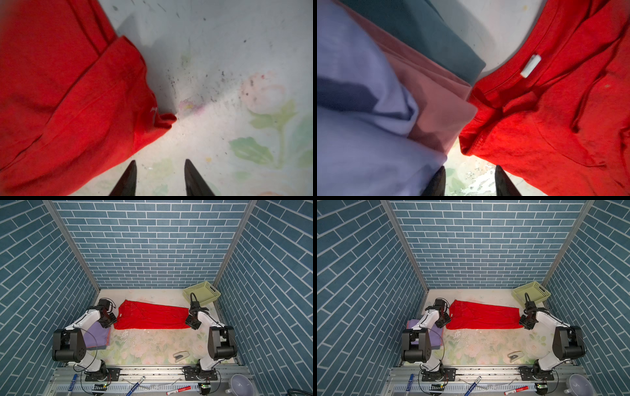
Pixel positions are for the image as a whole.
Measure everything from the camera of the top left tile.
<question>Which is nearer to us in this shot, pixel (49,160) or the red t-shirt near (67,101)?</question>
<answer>The red t-shirt near (67,101).</answer>
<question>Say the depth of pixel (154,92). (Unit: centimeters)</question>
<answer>About 11.9 centimeters.</answer>
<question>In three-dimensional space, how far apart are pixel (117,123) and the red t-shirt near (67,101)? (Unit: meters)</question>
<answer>About 0.062 meters.</answer>
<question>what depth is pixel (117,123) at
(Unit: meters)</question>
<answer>About 0.132 meters.</answer>
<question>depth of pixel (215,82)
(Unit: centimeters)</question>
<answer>About 10.7 centimeters.</answer>
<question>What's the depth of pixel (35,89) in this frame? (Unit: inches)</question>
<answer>About 5.0 inches.</answer>
